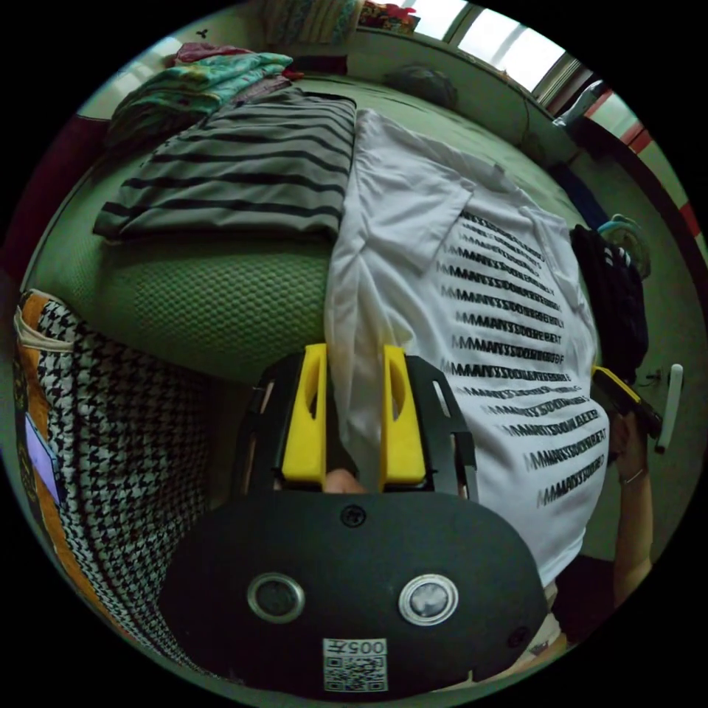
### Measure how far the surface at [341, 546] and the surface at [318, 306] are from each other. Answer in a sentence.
They're about 168mm apart.

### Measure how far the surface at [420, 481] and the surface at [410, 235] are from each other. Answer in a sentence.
They're about 230mm apart.

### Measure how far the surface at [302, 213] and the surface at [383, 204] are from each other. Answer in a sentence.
They're about 99mm apart.

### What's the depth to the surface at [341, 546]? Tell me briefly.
Approximately 40mm.

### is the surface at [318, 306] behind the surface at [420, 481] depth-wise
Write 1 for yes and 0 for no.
1

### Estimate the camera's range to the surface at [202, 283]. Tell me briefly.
155mm from the camera.

